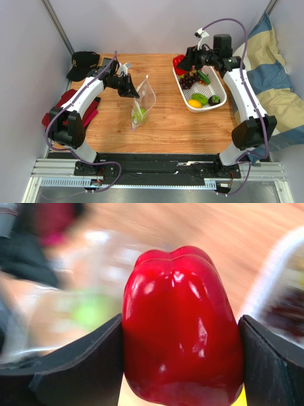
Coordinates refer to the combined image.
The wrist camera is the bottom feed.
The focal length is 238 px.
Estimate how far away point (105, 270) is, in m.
0.57
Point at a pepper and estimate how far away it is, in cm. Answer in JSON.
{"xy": [182, 326], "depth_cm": 11.2}
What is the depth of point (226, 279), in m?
0.46
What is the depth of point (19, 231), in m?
0.29
